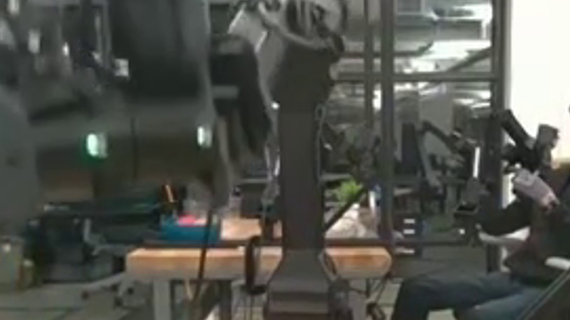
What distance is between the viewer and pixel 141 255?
192.7 centimetres

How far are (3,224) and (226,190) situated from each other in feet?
0.456

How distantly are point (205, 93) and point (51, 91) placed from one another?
0.264 feet

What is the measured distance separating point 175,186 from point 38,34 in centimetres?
10.3

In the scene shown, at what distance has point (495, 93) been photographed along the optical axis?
443.3 centimetres

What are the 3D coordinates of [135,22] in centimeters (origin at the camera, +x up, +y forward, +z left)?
(6.9, 36.5, 7.6)

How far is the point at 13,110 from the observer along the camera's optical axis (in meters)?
0.290

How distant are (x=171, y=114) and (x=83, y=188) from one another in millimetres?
61

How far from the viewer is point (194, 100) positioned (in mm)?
383

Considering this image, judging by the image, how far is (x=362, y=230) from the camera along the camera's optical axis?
219.7 cm

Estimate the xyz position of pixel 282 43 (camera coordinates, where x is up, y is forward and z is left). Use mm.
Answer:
(97, 598, 1)

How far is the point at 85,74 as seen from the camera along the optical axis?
0.360 meters

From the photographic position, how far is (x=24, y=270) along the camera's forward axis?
4.857m

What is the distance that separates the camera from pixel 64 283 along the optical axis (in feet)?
16.262

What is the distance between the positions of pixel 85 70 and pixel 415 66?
4.306 meters

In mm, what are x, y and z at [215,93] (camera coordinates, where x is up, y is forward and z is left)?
(38, 409, 40)

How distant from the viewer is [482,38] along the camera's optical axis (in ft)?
14.654
